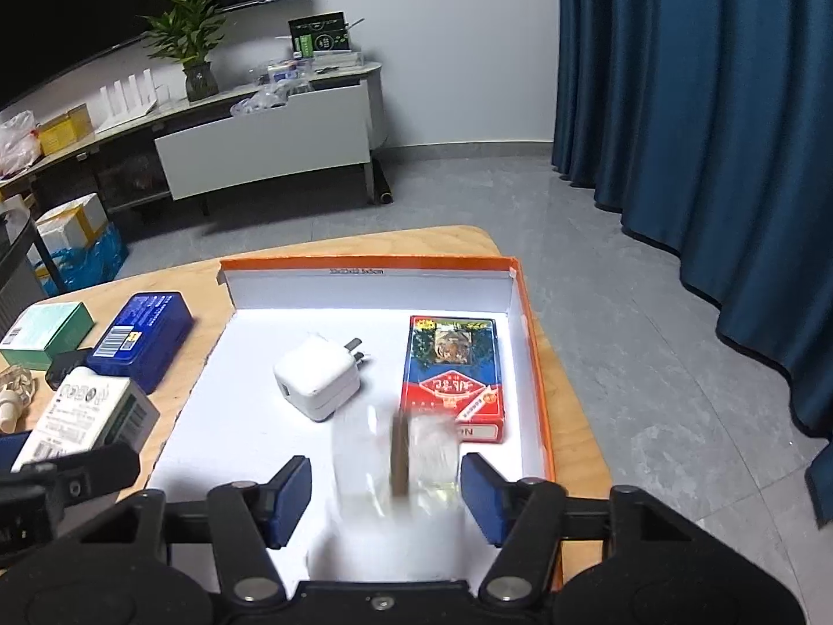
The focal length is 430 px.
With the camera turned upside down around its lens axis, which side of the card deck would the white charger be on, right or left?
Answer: right
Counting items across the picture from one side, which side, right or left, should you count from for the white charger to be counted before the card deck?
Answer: left
